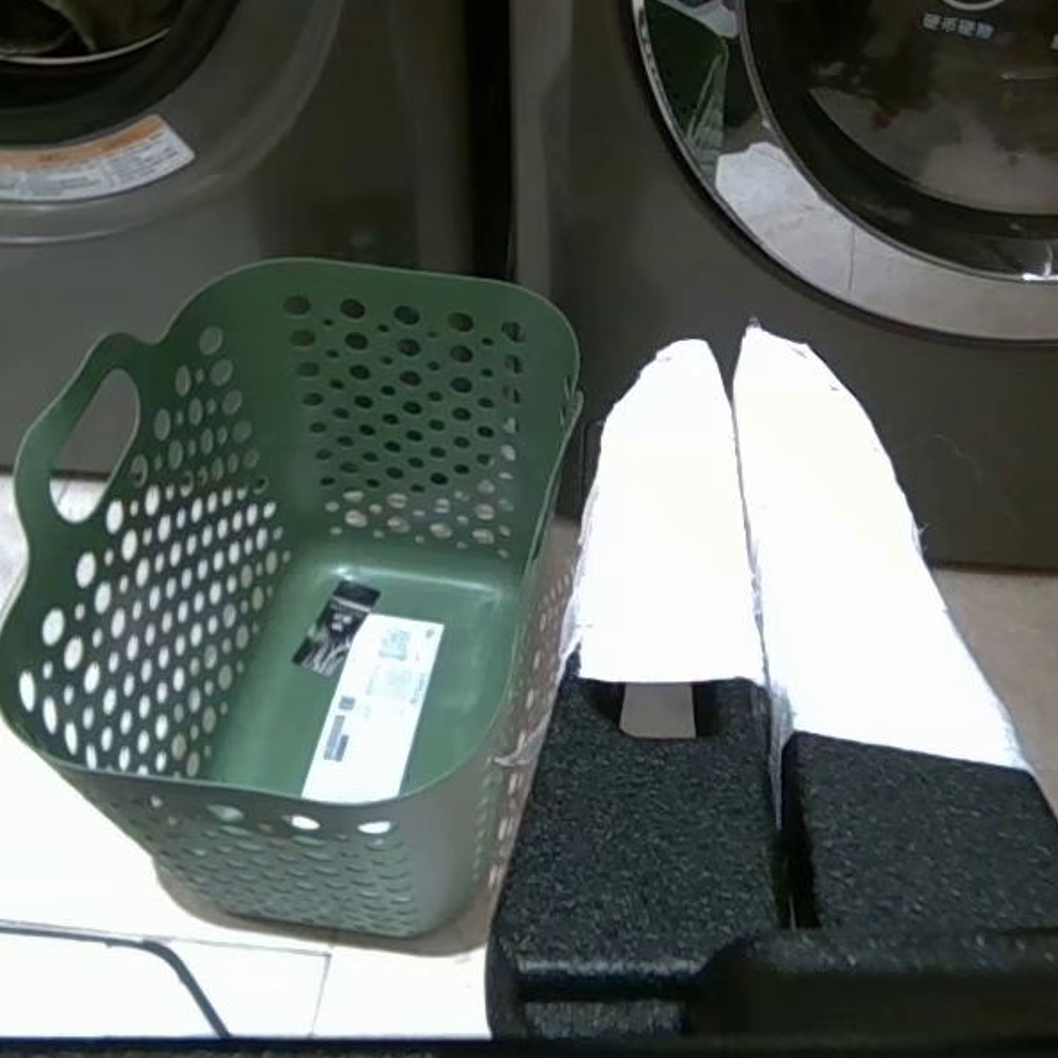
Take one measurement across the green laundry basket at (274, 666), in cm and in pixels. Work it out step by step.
Actual size: about 44.7 cm
Edges: (245, 915), (323, 262)
Size in pixels = sqrt((323 - 245)^2 + (915 - 262)^2) = 658 px
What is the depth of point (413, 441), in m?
0.930
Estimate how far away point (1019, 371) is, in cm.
86.0
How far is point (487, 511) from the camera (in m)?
0.976
